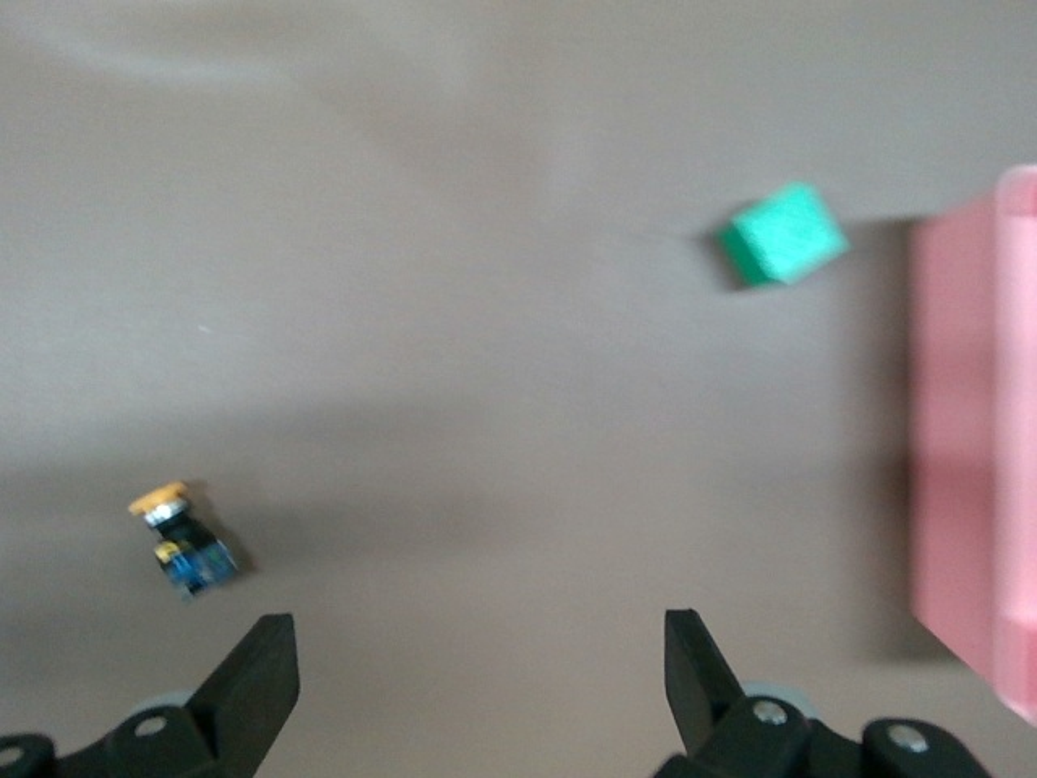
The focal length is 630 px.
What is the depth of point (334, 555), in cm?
46.2
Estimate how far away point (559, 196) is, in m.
0.439
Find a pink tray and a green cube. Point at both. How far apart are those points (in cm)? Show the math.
Pink tray: at (974, 266), depth ≈ 37.9 cm
Green cube: at (783, 235), depth ≈ 39.3 cm
Gap in the image plane ≈ 11.4 cm
Depth gap = 39.3 - 37.9 = 1.4 cm
Straight-line distance = sqrt(gap in the image plane^2 + depth gap^2) = sqrt(11.4^2 + 1.4^2) = 11.5 cm
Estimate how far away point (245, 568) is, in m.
0.460
